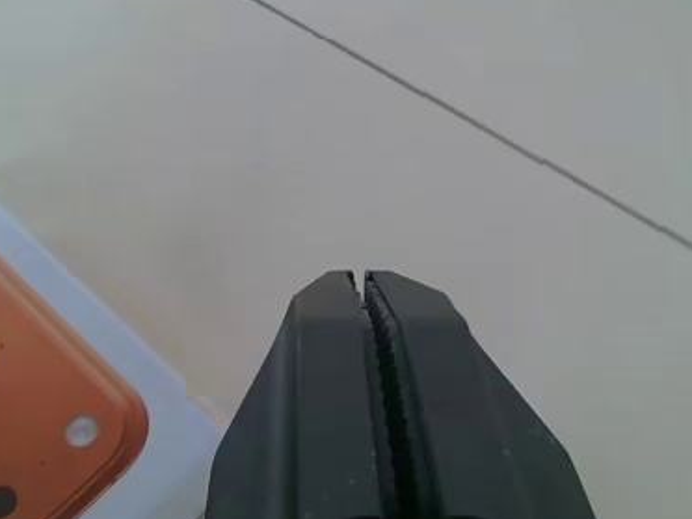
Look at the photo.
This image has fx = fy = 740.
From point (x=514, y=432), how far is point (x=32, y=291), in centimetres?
roughly 13 cm

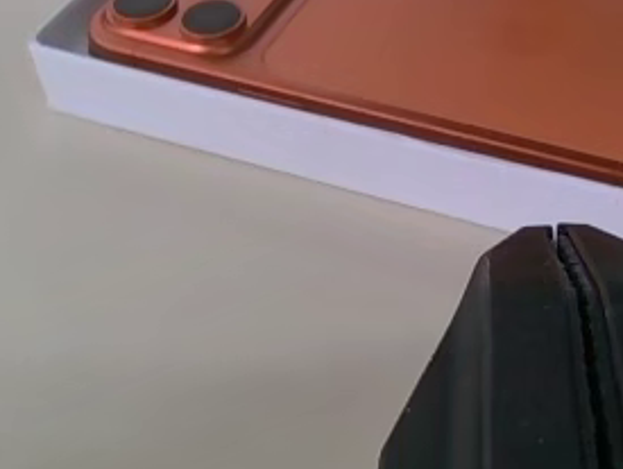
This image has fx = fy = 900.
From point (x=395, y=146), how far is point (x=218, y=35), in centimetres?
roughly 5 cm

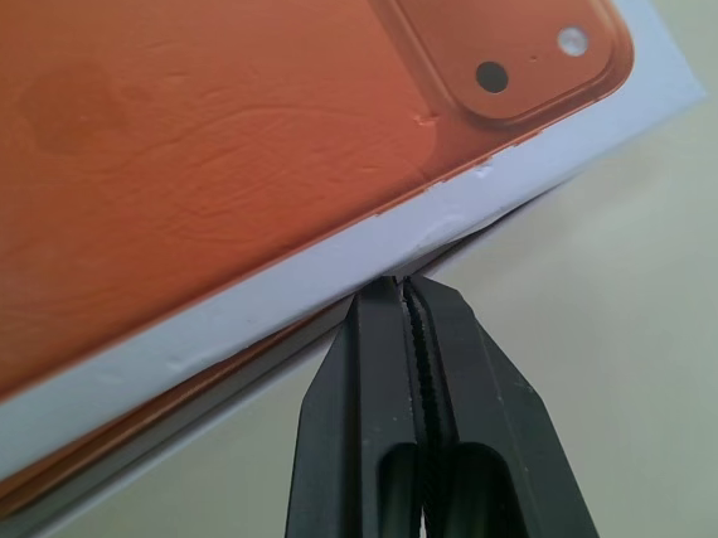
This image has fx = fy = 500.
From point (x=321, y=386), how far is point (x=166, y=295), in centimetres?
roughly 3 cm

